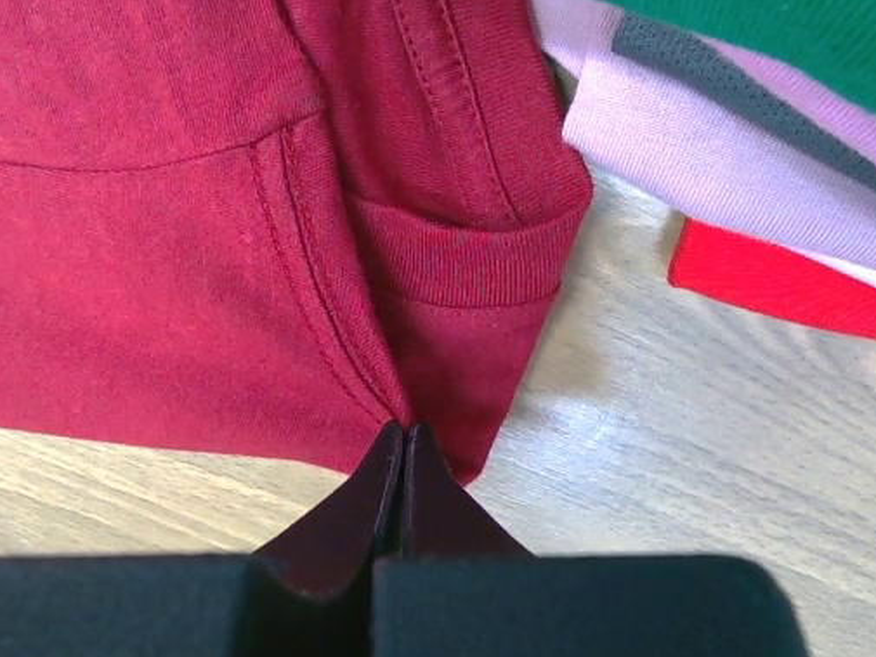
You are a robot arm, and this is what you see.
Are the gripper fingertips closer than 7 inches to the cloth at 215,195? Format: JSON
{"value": true}
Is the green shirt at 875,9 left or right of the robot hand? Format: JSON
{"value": "right"}
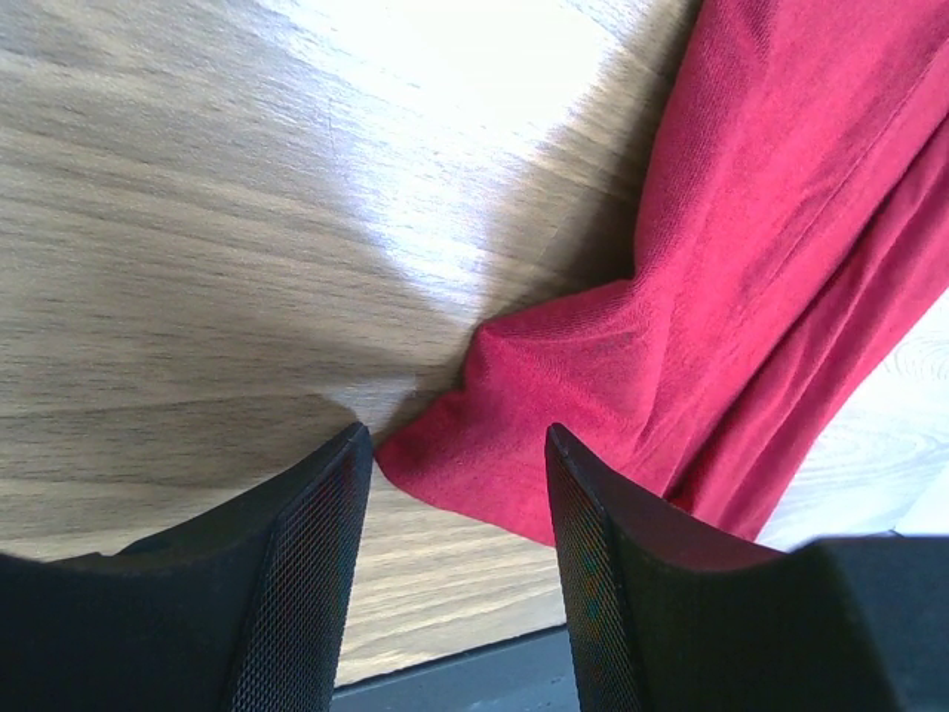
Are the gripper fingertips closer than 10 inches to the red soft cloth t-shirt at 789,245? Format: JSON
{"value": true}
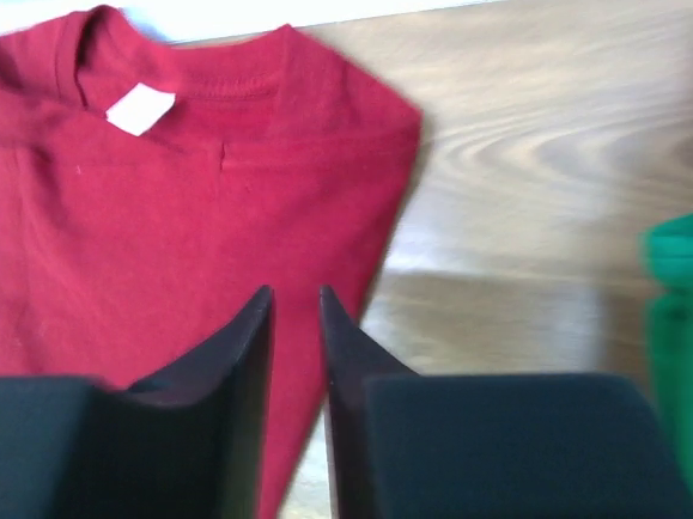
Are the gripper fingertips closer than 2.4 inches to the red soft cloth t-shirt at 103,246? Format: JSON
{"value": false}
